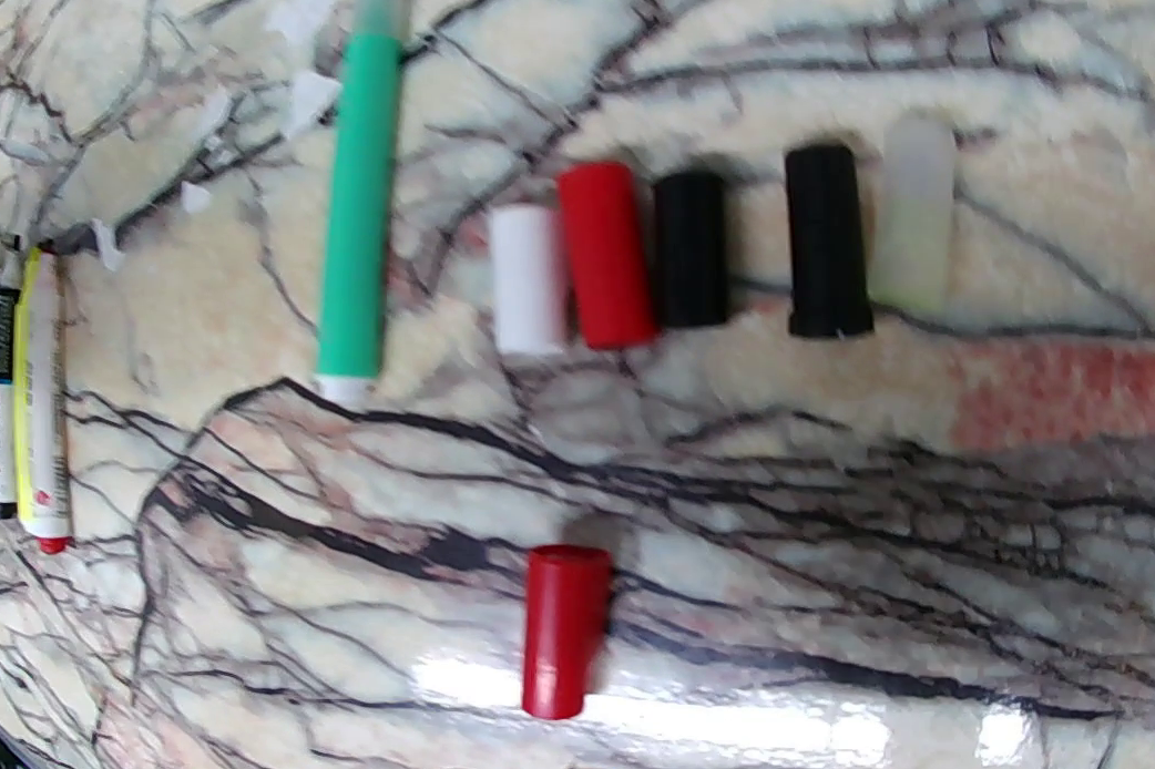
If you packed items into a bag while scanning the picture left to right, would the black cap at column 824, row 196 go in after the red cap at column 568, row 578?
Yes.
Which way, right or left, should the robot turn its wrist to bring the black cap at column 824, row 196 to the middle of the picture?
Right.
